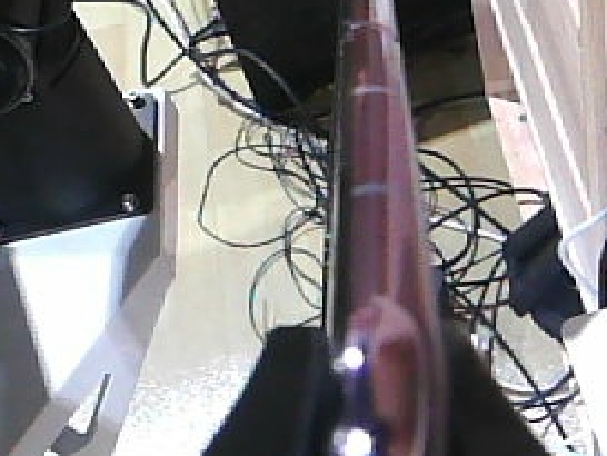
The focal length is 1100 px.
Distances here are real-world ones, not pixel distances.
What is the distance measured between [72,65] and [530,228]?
2.563 feet

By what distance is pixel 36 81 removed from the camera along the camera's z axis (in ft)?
1.46

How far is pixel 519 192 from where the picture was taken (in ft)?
4.20

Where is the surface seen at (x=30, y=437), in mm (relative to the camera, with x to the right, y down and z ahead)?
(-113, 87, 478)

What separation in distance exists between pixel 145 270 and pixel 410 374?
1.522ft

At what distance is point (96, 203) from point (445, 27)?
108.6 centimetres

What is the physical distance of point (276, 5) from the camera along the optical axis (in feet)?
4.73

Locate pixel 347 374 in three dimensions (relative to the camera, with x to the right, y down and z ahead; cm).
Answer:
(0.4, 1.3, 9.8)

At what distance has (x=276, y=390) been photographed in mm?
99

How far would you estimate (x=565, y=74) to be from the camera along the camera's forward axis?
0.63m

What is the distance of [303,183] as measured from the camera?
1.53 m

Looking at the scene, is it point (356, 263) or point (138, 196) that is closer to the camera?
point (356, 263)

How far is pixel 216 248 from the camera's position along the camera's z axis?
4.926 feet

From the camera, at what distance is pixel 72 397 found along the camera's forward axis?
1.778 feet

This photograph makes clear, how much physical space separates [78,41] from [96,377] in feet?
0.55

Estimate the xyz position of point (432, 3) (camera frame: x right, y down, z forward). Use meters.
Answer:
(0.180, -0.313, 1.505)

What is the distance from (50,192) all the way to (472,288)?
88.1 cm

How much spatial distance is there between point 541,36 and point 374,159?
0.61m

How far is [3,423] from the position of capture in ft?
1.56
